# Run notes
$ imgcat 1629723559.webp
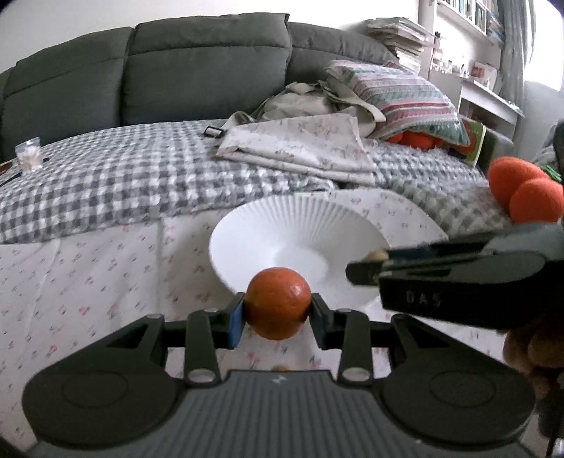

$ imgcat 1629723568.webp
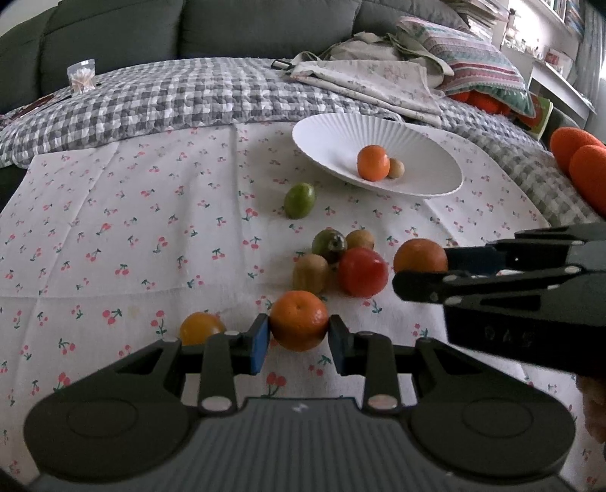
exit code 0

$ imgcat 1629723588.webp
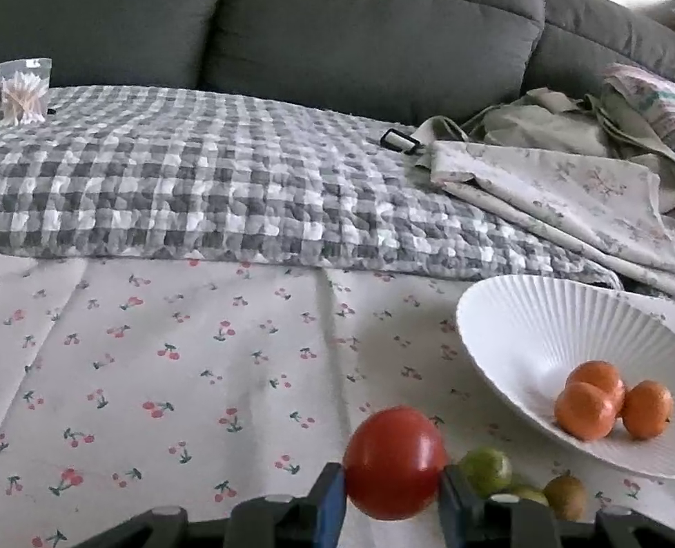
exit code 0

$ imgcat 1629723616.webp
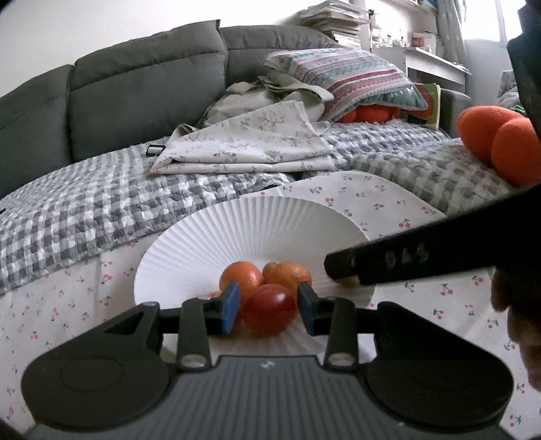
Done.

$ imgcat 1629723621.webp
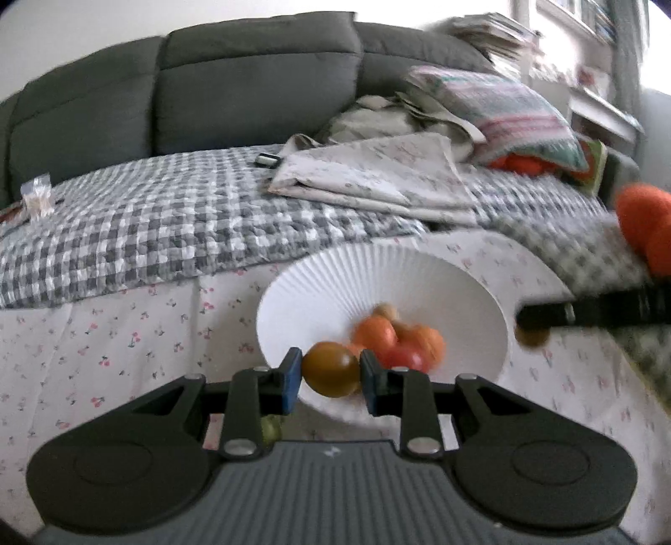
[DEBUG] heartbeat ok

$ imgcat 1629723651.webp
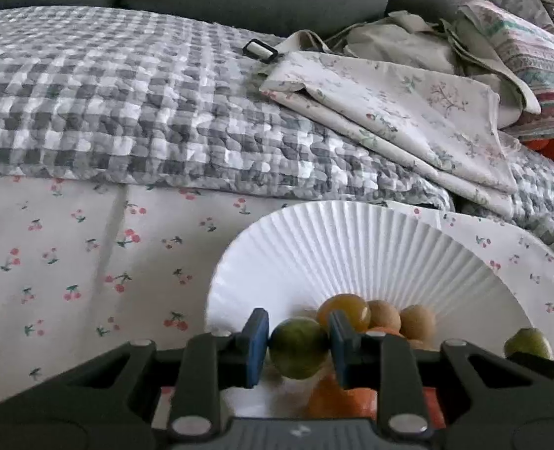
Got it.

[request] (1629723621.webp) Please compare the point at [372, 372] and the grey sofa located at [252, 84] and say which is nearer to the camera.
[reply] The point at [372, 372]
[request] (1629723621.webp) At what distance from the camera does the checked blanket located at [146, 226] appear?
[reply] Approx. 35.3 cm
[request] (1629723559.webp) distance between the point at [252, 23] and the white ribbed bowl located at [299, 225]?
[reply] Approx. 84.4 cm
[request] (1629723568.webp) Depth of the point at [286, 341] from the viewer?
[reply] Approx. 14.5 cm
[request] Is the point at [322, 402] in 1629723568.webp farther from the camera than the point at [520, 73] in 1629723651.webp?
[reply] Nope
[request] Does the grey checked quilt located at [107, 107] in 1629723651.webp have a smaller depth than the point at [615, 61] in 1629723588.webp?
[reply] Yep
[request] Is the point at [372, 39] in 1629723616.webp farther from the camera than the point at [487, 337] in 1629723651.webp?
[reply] Yep
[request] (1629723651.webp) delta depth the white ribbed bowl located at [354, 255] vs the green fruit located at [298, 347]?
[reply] Approx. 11.3 cm
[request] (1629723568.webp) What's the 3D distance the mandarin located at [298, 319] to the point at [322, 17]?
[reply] Approx. 96.7 cm
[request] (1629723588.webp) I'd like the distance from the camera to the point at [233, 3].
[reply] Approx. 84.4 cm
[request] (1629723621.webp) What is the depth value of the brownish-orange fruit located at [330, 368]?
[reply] Approx. 14.0 cm
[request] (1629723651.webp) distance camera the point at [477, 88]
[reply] Approx. 43.7 cm
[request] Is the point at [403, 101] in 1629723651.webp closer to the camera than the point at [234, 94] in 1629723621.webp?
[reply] Yep
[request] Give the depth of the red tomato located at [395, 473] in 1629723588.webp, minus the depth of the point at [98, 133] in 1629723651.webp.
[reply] -13.5 cm
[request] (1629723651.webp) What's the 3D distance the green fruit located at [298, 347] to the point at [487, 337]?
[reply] Approx. 15.9 cm
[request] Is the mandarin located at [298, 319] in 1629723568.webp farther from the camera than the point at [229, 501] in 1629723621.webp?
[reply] Yep
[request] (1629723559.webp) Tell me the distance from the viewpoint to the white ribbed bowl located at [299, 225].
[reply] Approx. 36.7 cm
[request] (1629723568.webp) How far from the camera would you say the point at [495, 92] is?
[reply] Approx. 53.3 cm
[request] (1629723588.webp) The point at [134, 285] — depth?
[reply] Approx. 36.1 cm
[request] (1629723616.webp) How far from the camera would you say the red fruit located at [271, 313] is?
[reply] Approx. 15.3 cm
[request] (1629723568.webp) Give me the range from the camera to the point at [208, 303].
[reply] Approx. 19.1 cm
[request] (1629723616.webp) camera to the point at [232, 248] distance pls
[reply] Approx. 27.2 cm
